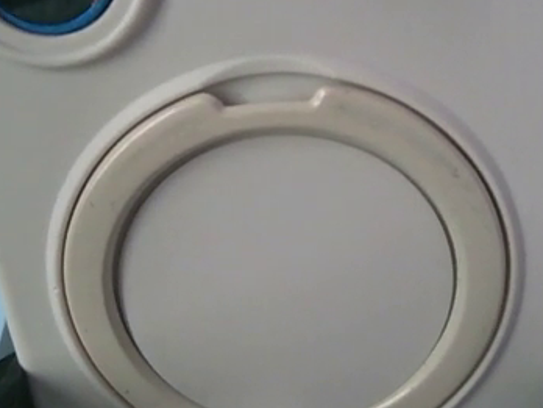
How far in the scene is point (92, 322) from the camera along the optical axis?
3.09 inches

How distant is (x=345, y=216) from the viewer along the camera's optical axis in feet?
0.24

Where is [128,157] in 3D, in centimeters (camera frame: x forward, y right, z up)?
(7.0, -1.6, 0.5)

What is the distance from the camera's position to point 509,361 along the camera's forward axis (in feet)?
0.28

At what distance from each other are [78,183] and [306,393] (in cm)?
4.1

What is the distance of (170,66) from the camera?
67 mm

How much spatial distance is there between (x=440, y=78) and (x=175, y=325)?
0.04 metres

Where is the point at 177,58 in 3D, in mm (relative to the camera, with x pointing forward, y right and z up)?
(67, -10, 16)

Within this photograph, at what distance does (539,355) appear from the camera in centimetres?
8.4

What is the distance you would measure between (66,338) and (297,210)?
0.113 ft

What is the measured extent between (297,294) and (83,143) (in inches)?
1.26

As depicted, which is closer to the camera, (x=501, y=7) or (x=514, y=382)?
(x=501, y=7)

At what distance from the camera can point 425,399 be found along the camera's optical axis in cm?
8.4

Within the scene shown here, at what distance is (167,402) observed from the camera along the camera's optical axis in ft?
0.27

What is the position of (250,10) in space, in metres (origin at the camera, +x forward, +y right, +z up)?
(0.065, -0.002, 0.021)

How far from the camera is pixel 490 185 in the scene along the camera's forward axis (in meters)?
0.07

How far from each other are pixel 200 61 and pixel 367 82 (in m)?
0.02

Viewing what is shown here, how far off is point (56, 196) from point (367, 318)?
4.2 centimetres

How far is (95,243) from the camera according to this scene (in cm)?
7.4
